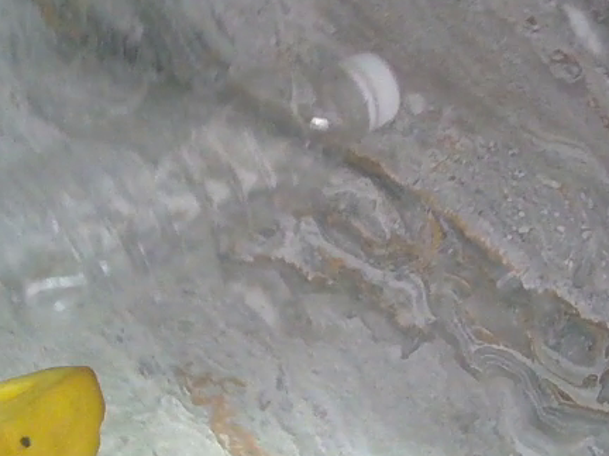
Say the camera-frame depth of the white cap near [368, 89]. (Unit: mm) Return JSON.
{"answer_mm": 249}

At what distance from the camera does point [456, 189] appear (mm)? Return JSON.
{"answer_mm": 257}

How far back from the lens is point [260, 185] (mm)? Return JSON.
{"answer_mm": 236}

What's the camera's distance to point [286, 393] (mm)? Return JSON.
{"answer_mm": 235}

